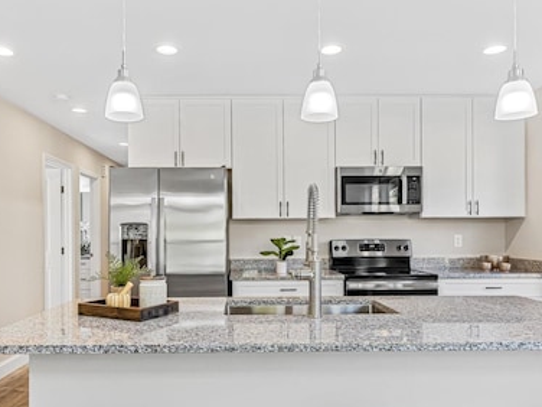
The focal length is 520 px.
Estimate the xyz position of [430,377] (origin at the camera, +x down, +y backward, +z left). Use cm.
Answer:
(61, -175, -56)

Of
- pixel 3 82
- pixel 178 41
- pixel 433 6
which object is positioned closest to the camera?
pixel 433 6

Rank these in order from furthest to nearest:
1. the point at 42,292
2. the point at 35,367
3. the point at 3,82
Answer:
1. the point at 42,292
2. the point at 3,82
3. the point at 35,367

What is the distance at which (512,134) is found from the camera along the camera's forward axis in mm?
4362

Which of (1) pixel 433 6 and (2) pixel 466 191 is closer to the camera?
(1) pixel 433 6

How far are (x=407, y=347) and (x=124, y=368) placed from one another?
37.8 inches

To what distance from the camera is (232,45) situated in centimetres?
334

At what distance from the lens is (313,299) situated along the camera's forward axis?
6.66ft

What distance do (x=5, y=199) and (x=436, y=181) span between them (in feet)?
11.9

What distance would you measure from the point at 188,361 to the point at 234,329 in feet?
0.66

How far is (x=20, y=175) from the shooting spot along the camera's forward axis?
16.4ft

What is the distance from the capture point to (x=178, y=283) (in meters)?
4.07

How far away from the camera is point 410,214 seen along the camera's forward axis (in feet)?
14.7

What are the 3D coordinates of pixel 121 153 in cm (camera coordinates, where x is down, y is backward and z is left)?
(-66, -750, 201)

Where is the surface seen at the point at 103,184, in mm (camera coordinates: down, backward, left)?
(-252, -7646, 2314)

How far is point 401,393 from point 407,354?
0.45 ft

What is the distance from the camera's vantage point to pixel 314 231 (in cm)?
213

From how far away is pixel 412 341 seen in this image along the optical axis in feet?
4.97

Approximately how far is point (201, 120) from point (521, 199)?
2.79 meters

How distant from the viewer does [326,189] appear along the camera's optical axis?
439 cm

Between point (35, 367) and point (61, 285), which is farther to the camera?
point (61, 285)

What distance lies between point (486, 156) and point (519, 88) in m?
2.69

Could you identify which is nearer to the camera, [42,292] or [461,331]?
[461,331]
